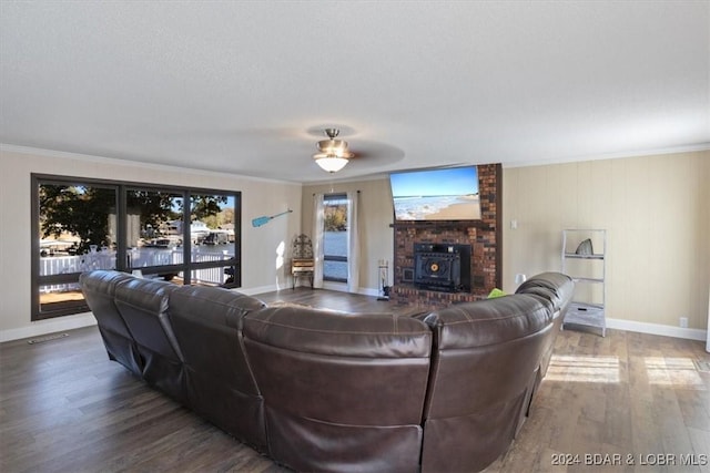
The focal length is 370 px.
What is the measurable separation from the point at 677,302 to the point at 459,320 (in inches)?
178

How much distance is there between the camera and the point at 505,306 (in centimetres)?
188

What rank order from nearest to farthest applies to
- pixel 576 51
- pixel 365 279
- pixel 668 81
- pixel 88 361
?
pixel 576 51, pixel 668 81, pixel 88 361, pixel 365 279

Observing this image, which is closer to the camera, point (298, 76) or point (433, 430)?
point (433, 430)

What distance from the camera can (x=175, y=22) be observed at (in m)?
1.79

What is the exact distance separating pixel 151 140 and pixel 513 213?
198 inches

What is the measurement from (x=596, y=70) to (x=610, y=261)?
361 centimetres

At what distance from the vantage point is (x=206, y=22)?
70.4 inches

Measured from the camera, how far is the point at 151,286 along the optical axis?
2592 mm

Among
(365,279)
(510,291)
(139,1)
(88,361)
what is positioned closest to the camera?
(139,1)

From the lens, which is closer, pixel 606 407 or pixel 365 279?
pixel 606 407

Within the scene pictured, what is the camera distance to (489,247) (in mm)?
5922

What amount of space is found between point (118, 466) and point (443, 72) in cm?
301

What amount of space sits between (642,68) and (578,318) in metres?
3.53

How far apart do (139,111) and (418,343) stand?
3.00m

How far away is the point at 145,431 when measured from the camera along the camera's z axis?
245cm

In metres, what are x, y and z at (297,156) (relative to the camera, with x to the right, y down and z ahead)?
(-0.79, -1.10, 5.13)

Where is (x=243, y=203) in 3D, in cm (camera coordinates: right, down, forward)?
(-214, -64, 713)

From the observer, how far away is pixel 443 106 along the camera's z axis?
302 cm

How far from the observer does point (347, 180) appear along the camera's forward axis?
7.55m

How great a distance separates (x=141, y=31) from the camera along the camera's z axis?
1.87 m

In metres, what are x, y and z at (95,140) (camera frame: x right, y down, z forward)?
(-2.87, -1.07, 4.13)

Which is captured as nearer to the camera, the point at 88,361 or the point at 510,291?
the point at 88,361
